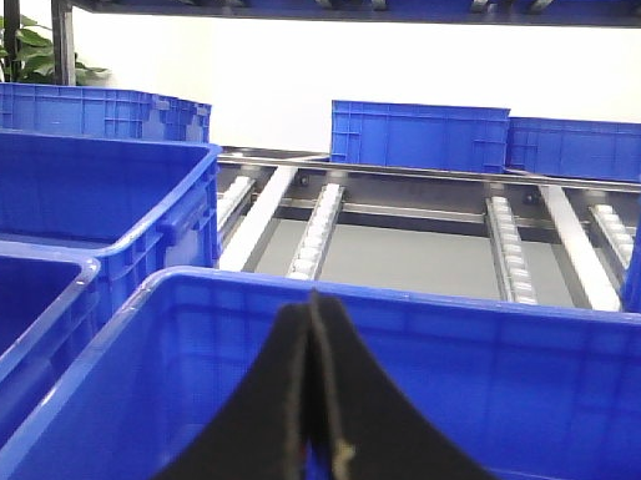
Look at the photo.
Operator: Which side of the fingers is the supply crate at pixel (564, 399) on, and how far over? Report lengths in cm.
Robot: About 20.4 centimeters to the right.
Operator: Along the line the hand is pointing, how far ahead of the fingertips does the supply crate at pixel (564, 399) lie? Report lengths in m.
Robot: 0.298 meters in the pointing direction.
